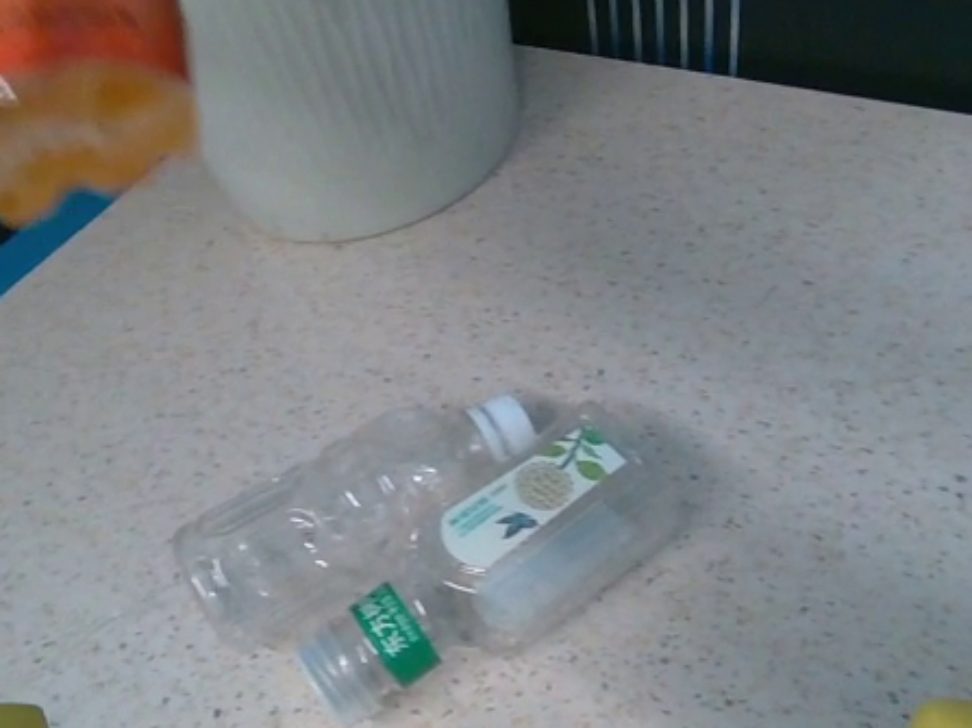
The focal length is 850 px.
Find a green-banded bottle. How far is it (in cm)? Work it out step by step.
Location: (570, 553)
Endpoints: (328, 707), (643, 456)
Apparent size = sqrt((643 - 328)^2 + (707 - 456)^2) = 403 px
Physical size: about 15.4 cm
Distance from the camera = focal length * physical size / apparent size = 850 * 15.4 / 403 = 32.5 cm
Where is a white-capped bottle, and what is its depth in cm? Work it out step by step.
Location: (307, 533)
Endpoints: (340, 440), (402, 550)
Apparent size = sqrt((402 - 340)^2 + (550 - 440)^2) = 126 px
Physical size: about 5.4 cm
Distance from the camera = focal length * physical size / apparent size = 850 * 5.4 / 126 = 36.4 cm
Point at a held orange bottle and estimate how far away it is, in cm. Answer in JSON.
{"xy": [3, 44], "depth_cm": 13.5}
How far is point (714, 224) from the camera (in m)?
0.489
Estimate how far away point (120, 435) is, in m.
0.492
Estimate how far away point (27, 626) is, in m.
0.423
